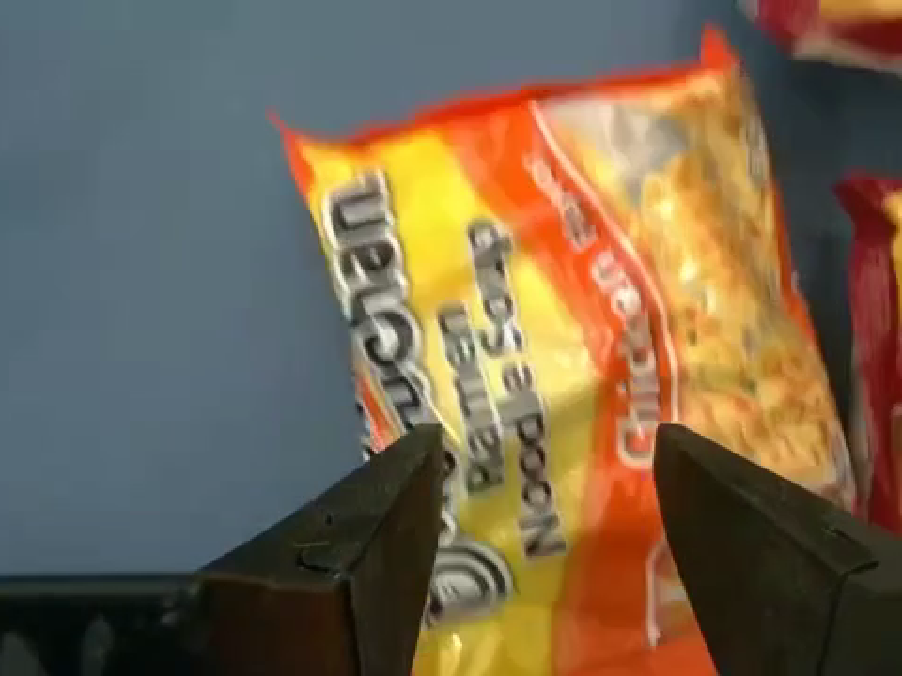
(1) How far are the pincers' tips from the packet at [551, 226]? Answer in a sentence.
Solution: The straight-line distance between the gripper tips and the packet at [551, 226] is 4.7 centimeters.
